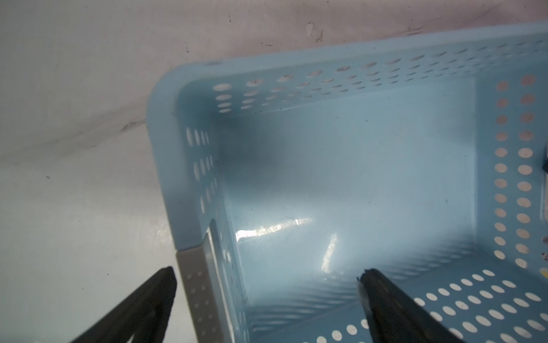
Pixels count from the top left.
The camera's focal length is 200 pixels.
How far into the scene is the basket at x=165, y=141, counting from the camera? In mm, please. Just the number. 71
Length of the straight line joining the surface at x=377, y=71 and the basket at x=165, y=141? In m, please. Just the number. 0.120
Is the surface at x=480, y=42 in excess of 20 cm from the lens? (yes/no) no
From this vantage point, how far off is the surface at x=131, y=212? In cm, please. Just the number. 14.7
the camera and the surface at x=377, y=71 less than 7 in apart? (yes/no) yes
